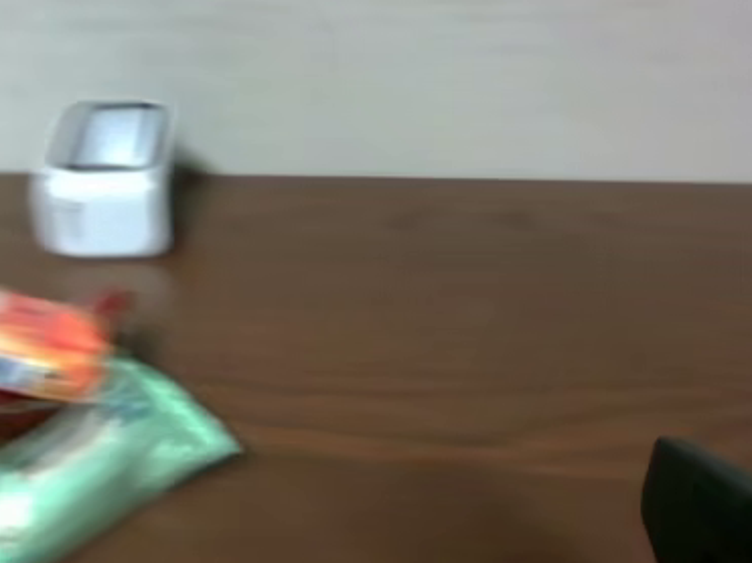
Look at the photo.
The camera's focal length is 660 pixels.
How much is the width of the scanner, in millimeters?
Answer:
98
From where the camera stands, is the scanner or the green packet closer?
Answer:
green packet
